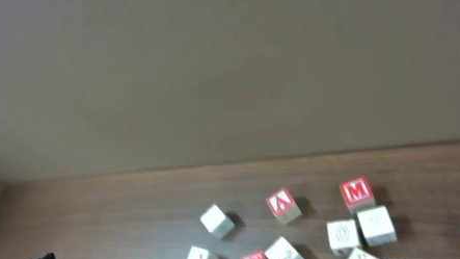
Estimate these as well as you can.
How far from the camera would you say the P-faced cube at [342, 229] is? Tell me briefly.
Approximately 37.6 cm.
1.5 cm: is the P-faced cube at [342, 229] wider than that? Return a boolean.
true
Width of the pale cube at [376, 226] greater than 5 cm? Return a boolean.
false
